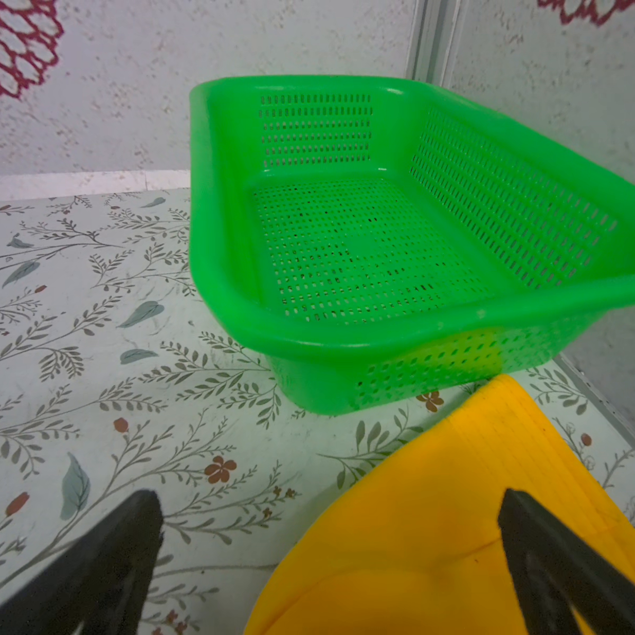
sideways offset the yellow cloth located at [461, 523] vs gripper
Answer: 6 cm right.
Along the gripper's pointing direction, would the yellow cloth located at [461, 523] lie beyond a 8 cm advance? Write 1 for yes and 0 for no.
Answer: 0
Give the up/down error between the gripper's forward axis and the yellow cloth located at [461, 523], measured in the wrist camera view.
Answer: 6 cm down.
